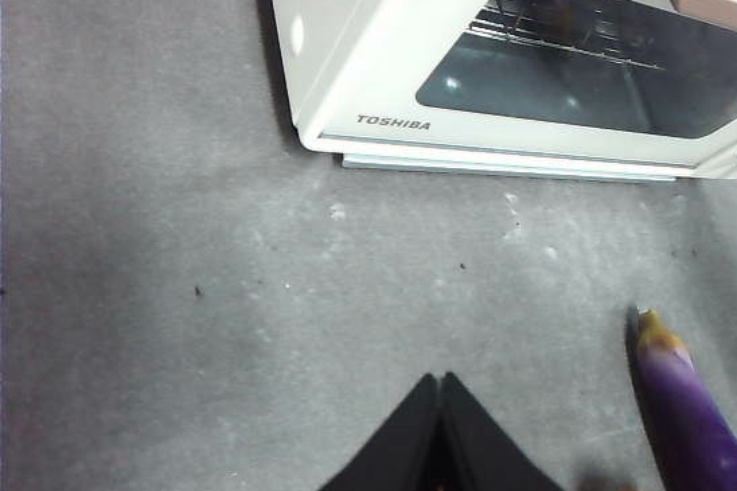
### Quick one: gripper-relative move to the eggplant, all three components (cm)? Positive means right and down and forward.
[+15.3, +17.7, +17.4]

